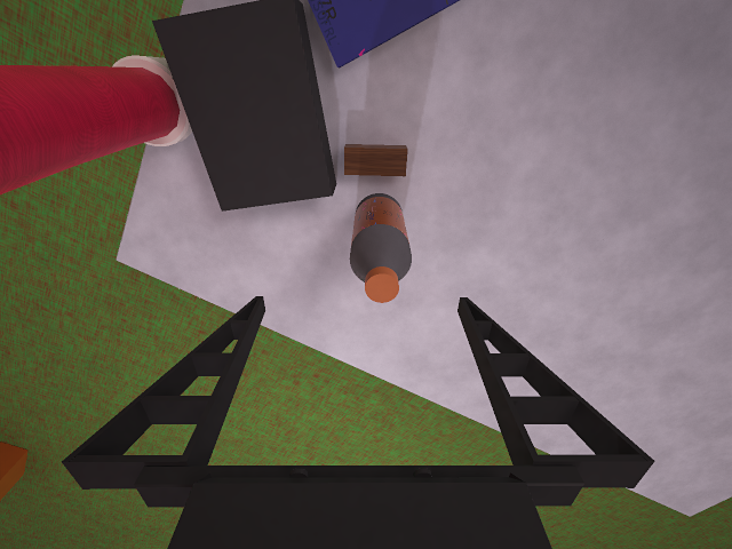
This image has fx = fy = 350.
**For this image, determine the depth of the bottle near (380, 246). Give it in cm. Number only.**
32.3

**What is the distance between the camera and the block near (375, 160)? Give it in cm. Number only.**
40.0

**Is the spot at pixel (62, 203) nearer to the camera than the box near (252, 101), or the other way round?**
box near (252, 101)

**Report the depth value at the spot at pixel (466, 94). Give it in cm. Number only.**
38.5

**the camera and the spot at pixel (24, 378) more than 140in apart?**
no

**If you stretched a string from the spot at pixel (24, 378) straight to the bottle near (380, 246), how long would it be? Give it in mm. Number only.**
2205

